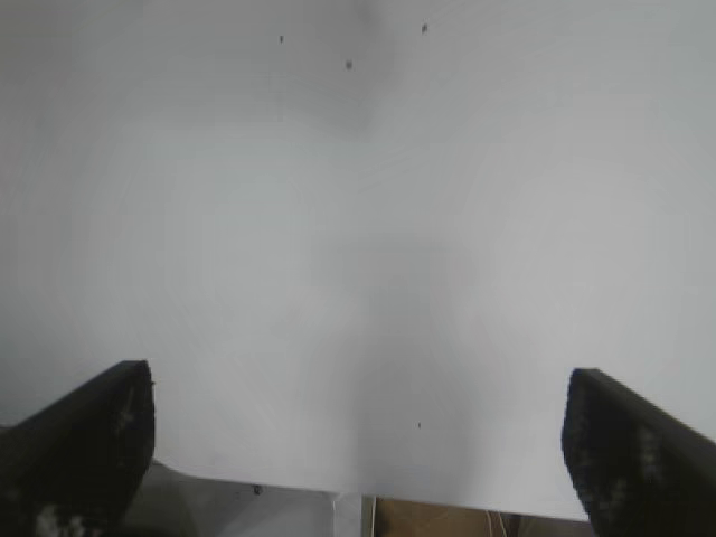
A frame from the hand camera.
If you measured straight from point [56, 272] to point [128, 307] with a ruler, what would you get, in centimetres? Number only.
4.0
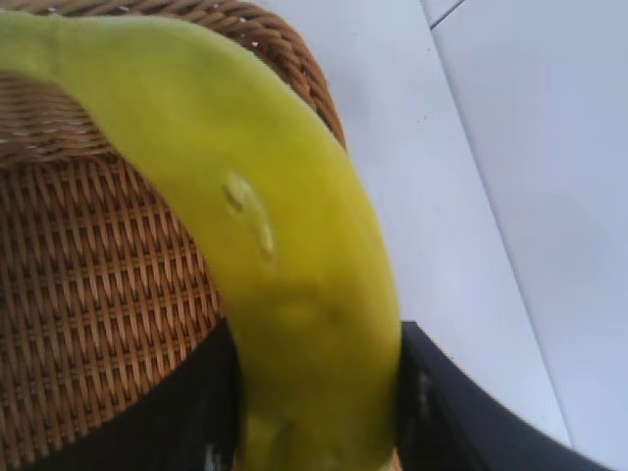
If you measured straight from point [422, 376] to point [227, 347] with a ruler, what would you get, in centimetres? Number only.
3.8
